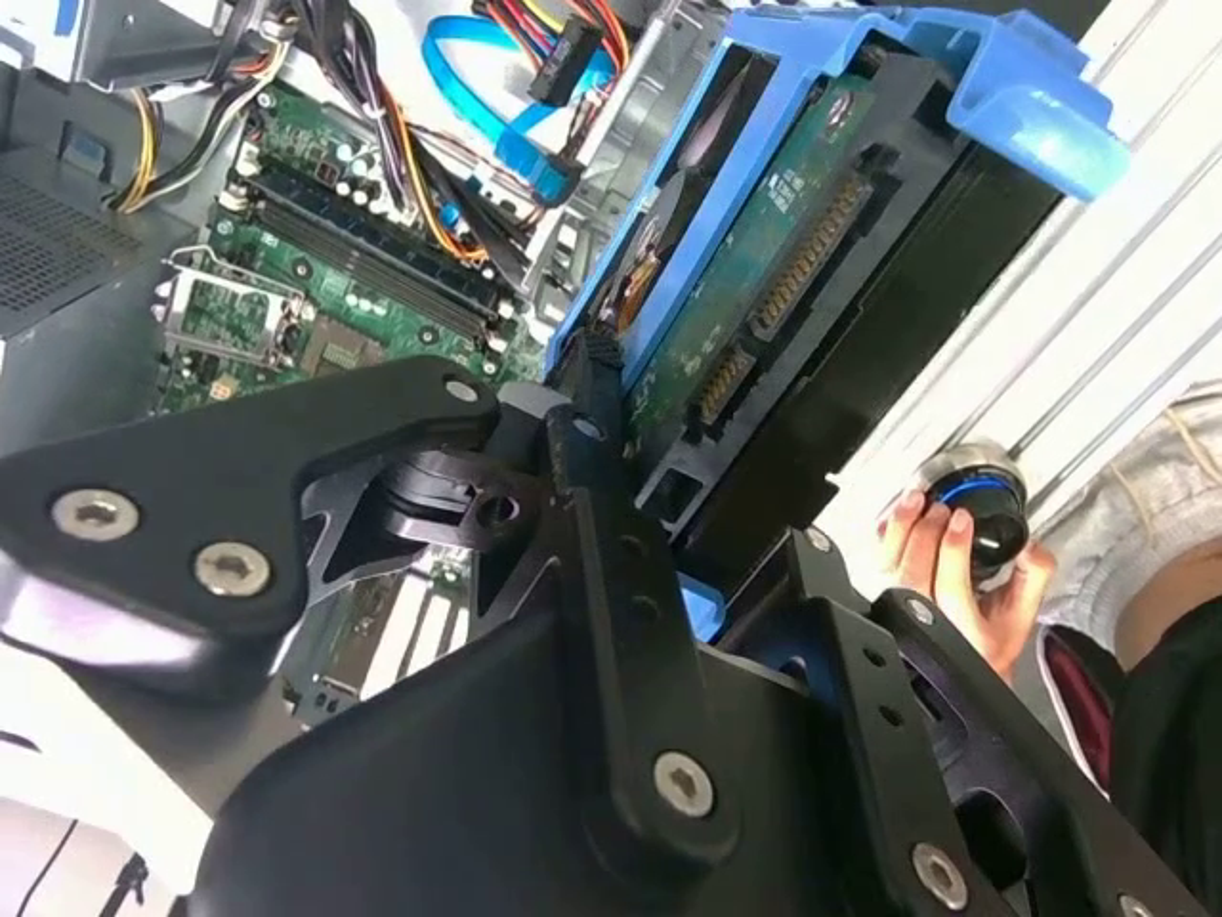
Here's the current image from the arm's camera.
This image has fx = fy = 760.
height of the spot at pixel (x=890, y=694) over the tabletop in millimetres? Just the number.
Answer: 359
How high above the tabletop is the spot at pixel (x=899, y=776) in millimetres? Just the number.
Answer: 370
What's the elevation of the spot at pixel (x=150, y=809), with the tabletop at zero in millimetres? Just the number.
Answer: 382
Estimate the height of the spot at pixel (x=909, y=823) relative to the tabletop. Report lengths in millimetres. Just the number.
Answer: 376
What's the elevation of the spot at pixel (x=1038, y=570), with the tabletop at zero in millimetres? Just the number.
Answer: 46
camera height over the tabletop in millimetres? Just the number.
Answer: 418
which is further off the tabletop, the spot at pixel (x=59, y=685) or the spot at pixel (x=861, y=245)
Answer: spot at pixel (x=59, y=685)
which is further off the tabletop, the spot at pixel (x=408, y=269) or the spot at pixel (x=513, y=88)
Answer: spot at pixel (x=408, y=269)
